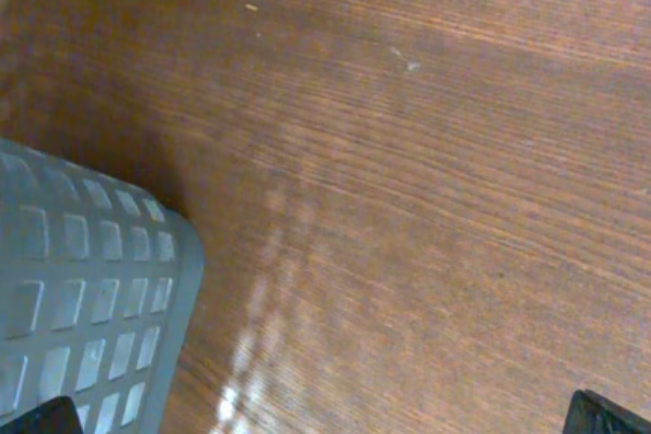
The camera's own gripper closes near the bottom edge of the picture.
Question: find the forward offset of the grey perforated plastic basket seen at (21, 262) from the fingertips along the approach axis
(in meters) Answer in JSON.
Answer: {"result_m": 0.103}

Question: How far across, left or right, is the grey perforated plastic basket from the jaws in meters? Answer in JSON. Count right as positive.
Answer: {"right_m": -0.123}

